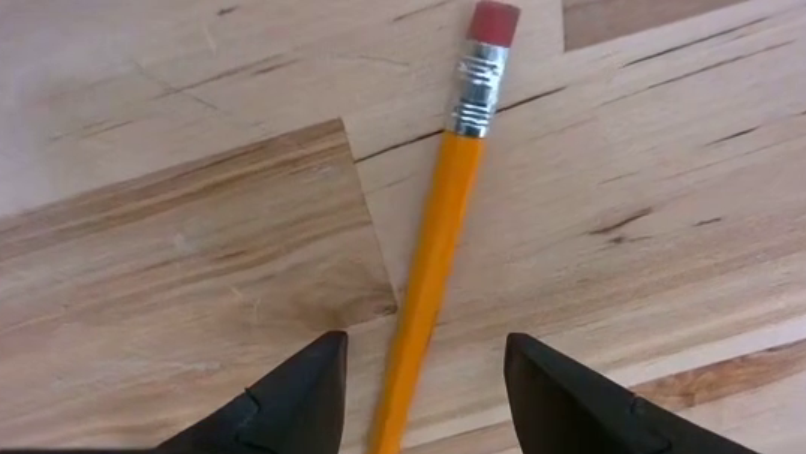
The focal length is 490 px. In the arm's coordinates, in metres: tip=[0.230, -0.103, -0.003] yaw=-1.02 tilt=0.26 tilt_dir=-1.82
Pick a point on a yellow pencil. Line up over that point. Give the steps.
Yellow pencil: at (433, 259)
Spot straight below the gripper: (432, 355)
Offset right in the picture ≈ -0.002 m
Offset up in the picture ≈ 0.026 m
Picture right, in the arm's axes = (cos(yaw), sin(yaw)) = (cos(-1.02), sin(-1.02)) = (0.523, -0.852)
Picture up, in the arm's axes = (-sin(yaw), cos(yaw)) = (0.852, 0.523)
Move = offset right × picture right + offset up × picture up = -0.002 × (0.523, -0.852) + 0.026 × (0.852, 0.523) = (0.021, 0.015) m
New position = tip + move = (0.230, -0.103) + (0.021, 0.015) = (0.251, -0.088) m
Length of the move = √(0.021² + 0.015²) = 0.026 m
Lined up before moving (within 0.02 m)? 0.026 ≥ 0.02, so no
